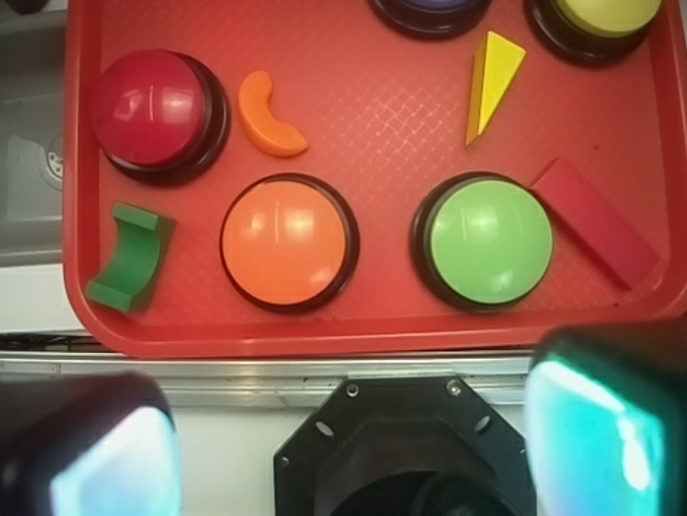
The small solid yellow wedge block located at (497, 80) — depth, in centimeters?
27.5 centimeters

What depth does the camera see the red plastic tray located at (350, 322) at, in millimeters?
302 millimeters

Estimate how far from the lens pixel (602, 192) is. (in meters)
0.300 meters

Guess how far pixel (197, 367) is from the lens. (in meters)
0.303 meters

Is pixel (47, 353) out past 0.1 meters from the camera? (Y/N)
Y

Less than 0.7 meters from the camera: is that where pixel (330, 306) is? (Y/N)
Y

